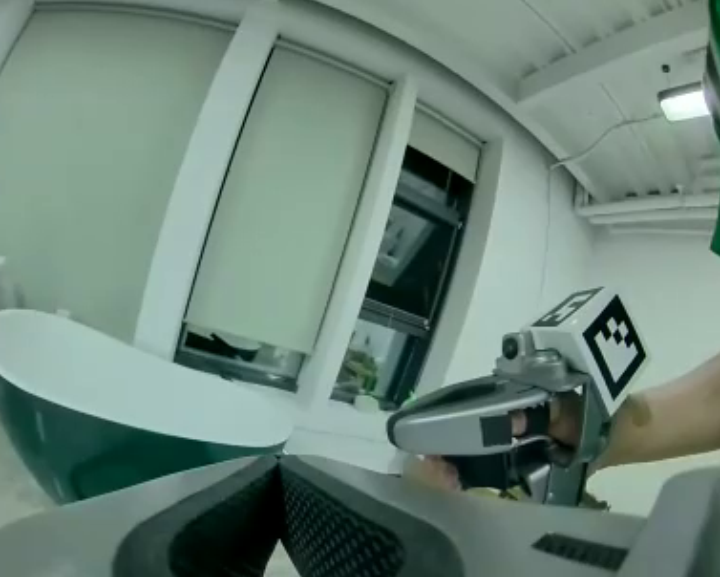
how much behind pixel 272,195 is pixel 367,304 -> 0.37m.
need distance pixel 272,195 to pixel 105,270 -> 0.99m.
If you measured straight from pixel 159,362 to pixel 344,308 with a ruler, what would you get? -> 0.98m.
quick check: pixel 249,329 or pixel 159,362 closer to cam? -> Pixel 159,362.
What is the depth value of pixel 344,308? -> 1.54m.
